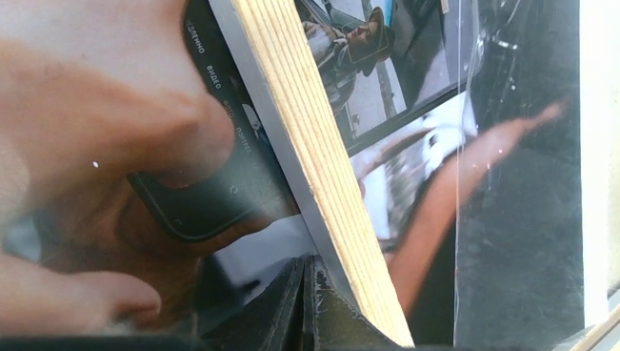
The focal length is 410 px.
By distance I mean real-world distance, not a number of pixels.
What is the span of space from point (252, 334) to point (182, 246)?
62mm

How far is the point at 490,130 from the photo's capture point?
17.4 cm

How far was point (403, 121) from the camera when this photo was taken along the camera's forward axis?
0.154 meters

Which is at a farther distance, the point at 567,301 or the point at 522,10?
the point at 567,301

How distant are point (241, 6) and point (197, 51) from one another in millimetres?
18

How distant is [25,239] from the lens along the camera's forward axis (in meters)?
0.113

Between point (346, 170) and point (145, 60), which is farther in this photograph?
point (346, 170)

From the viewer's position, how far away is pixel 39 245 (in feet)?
0.376

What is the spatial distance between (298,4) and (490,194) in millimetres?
119

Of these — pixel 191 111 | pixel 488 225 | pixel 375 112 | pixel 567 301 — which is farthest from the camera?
pixel 567 301

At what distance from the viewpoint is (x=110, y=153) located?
0.117 m

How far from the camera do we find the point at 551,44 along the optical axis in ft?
0.580

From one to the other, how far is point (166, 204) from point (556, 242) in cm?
20.0

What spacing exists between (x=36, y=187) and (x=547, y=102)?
0.199m

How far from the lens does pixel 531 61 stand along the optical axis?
174 mm

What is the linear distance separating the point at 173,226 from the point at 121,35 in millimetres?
56

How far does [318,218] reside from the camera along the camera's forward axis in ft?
0.461

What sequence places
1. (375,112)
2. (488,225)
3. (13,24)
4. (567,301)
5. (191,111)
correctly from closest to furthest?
(13,24)
(191,111)
(375,112)
(488,225)
(567,301)

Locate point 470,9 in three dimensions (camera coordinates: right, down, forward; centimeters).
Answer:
(6.0, -6.2, 15.4)

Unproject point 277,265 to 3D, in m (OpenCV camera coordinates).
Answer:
(-0.012, 0.033, 0.148)

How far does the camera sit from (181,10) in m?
0.116

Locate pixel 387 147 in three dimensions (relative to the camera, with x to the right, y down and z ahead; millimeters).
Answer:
(29, -10, 154)

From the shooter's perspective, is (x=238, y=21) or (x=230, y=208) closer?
(x=238, y=21)
